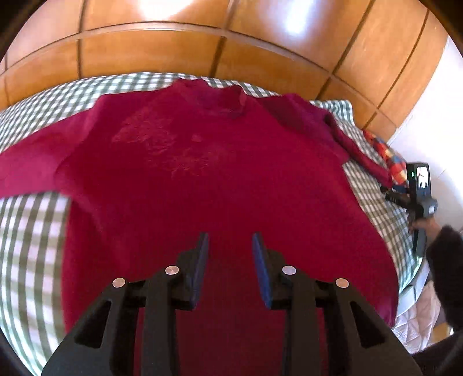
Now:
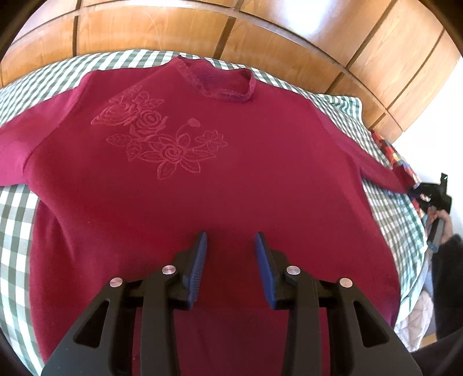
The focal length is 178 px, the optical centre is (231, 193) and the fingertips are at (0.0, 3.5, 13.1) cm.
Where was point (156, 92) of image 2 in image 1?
[163, 112]
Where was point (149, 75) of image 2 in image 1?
[155, 98]
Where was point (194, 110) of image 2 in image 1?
[196, 126]
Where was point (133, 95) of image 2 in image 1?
[143, 116]
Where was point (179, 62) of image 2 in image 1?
[180, 85]
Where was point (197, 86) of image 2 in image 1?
[197, 105]
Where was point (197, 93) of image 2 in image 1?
[198, 112]
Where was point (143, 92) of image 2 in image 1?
[152, 113]
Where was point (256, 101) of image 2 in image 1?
[248, 115]
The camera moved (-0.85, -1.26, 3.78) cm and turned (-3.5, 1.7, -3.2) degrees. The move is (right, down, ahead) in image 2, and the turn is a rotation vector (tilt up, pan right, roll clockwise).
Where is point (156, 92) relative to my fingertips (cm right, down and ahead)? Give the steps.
In image 1: (163, 112)
Lens distortion: too large to triangulate
Depth ≈ 15.5 cm
Right of the camera ≈ -8.0 cm
Down from the camera ≈ -10.9 cm
From the fingertips = (right, down, depth) - fingertips = (-8.0, -10.9, 15.5) - (0.0, 3.5, 13.1) = (-8.0, -14.4, 2.4) cm
If I closed now, would that point be between the fingertips? no
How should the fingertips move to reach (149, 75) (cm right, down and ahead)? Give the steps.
In image 1: (155, 98)
Lens distortion: too large to triangulate
Depth ≈ 16.9 cm
Right of the camera ≈ -10.2 cm
Down from the camera ≈ -14.8 cm
From the fingertips = (right, down, depth) - fingertips = (-10.2, -14.8, 16.9) - (0.0, 3.5, 13.1) = (-10.2, -18.3, 3.8) cm
If I closed now, would that point be between the fingertips? no
